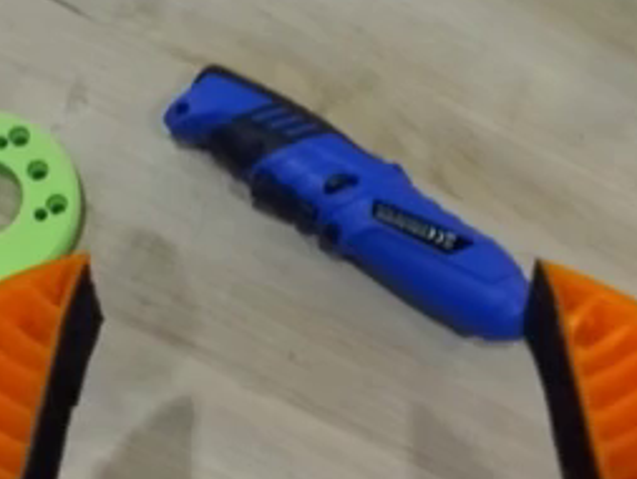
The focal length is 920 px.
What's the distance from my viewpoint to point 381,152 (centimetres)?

48.8 centimetres.

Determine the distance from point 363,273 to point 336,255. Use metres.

0.017 metres.

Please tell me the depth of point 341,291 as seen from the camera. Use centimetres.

46.6 centimetres.

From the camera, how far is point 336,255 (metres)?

0.467 metres.

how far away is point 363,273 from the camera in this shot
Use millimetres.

470 millimetres.

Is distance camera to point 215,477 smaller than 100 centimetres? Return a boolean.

True

